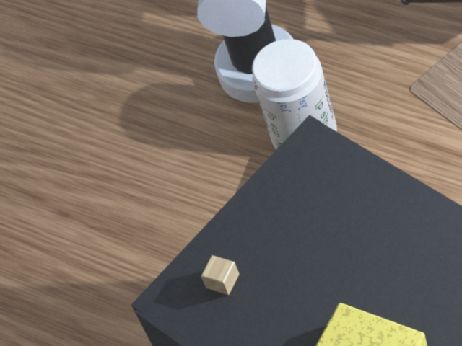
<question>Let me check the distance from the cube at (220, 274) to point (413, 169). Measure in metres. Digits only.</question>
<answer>0.5</answer>
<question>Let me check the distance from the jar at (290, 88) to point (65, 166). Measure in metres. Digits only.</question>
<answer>0.4</answer>
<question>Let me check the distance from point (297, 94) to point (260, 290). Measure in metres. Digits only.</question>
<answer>0.4</answer>
